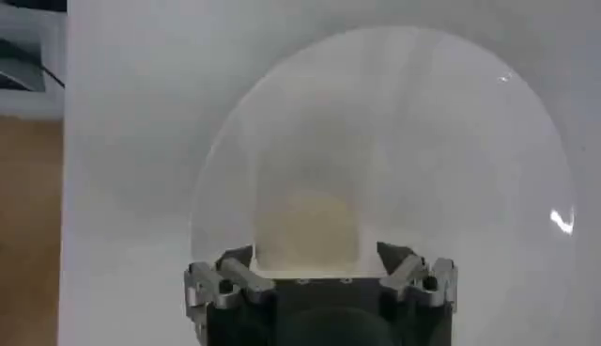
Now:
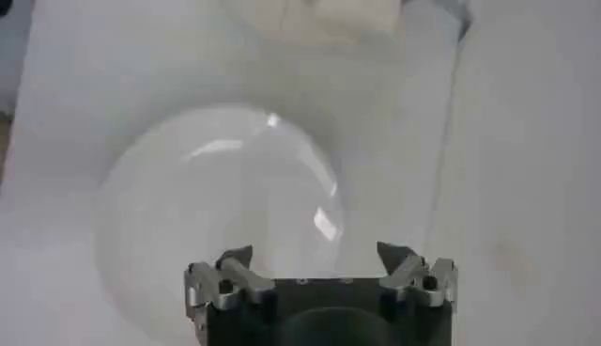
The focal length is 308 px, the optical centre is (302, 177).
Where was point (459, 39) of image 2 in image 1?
out of view
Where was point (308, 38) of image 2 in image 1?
out of view
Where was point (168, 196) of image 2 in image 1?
[294, 192]
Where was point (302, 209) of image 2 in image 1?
[501, 197]
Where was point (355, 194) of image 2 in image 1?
[581, 165]
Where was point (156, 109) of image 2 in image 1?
[263, 53]
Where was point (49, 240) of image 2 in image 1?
[133, 271]
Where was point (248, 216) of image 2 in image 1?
[416, 216]
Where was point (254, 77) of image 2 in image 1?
out of view
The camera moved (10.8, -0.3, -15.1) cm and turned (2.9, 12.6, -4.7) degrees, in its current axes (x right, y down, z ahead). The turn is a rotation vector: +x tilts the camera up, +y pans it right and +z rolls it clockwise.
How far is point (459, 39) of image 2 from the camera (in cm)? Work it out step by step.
Match in image 1: out of view, so can't triangulate
Depth: about 54.0 cm
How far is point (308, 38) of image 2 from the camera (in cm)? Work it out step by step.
Match in image 1: out of view, so can't triangulate
Depth: about 44.0 cm
